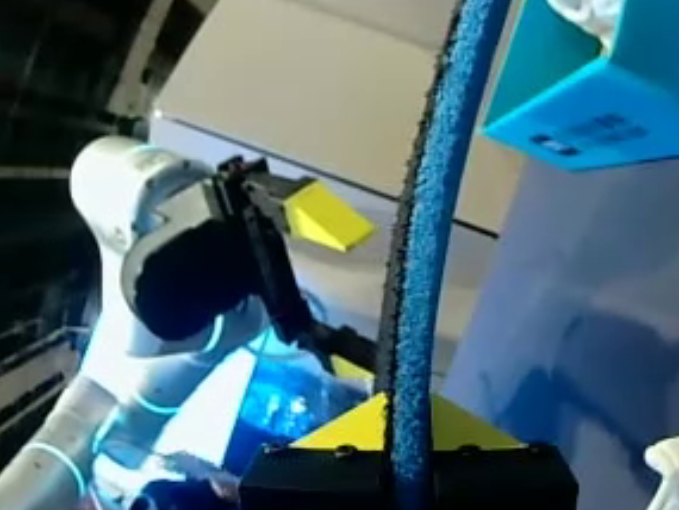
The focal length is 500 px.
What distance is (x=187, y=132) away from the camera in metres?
1.818

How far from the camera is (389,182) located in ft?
5.912

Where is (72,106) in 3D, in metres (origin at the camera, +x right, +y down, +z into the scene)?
(-2.473, -1.273, 3.963)

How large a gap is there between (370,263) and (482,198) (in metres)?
0.504

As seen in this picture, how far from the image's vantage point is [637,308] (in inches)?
15.32

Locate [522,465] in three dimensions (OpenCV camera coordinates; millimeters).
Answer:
(31, 38, 79)

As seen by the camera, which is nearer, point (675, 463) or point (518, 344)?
point (675, 463)

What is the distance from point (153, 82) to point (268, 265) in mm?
5079

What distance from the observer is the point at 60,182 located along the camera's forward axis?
13.957ft

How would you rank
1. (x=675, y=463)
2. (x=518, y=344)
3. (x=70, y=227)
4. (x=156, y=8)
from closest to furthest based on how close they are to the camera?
(x=675, y=463)
(x=518, y=344)
(x=156, y=8)
(x=70, y=227)

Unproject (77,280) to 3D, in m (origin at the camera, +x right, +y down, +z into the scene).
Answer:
(-2.838, 0.316, 4.887)

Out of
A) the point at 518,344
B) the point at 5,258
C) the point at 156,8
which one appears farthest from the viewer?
the point at 156,8

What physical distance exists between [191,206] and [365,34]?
1.806 metres

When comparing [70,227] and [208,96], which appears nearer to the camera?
[208,96]

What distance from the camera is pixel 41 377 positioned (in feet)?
15.255

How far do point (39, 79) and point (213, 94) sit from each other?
270.0 centimetres

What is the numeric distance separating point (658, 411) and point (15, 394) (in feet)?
18.054

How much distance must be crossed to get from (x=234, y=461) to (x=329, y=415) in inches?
22.03

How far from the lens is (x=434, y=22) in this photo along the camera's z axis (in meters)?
1.878

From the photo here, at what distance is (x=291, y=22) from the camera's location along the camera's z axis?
1895mm

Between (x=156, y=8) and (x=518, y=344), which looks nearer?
(x=518, y=344)

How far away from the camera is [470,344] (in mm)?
852

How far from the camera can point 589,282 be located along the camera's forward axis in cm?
49.4
